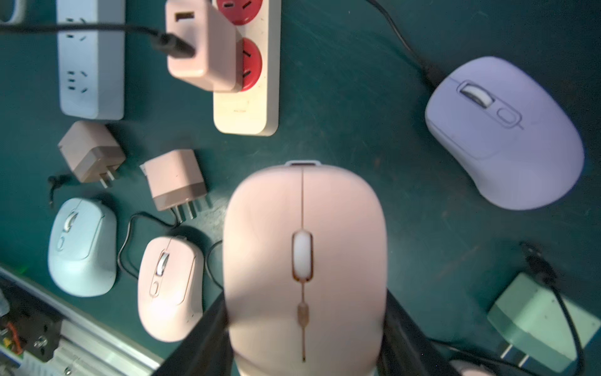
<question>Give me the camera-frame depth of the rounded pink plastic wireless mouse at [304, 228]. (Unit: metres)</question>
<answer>0.071 m</answer>
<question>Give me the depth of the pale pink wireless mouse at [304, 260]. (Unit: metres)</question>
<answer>0.071 m</answer>
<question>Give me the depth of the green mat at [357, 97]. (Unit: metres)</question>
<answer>0.175 m</answer>
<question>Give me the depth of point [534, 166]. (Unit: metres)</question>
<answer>0.131 m</answer>
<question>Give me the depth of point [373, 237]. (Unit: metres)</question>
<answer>0.072 m</answer>
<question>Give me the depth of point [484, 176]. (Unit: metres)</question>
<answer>0.147 m</answer>
